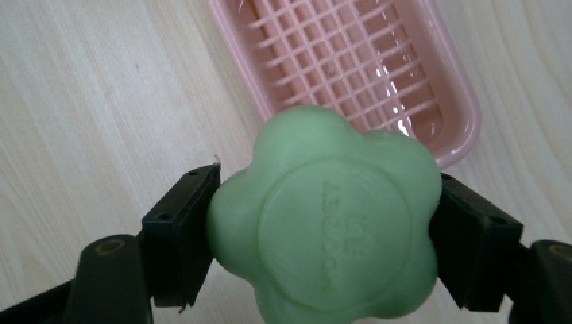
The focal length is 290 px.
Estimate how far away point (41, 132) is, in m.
0.157
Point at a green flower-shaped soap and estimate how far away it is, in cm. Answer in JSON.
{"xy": [323, 223], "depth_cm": 6.5}
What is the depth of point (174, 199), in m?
0.074
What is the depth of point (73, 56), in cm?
15.4
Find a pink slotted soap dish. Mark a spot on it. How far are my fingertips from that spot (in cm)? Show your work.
Where the fingertips would meet: pixel (308, 178), depth ≈ 11.2 cm
Pink slotted soap dish: pixel (378, 61), depth ≈ 13.7 cm
Ahead = object depth - fingertip depth = 13.7 - 11.2 = 2.5 cm
Right of the fingertips ≈ 3.5 cm
Down from the fingertips ≈ -5.4 cm
Straight-line distance = √(ahead² + right² + down²) = √(2.5² + 3.5² + (-5.4)²) = 6.9 cm
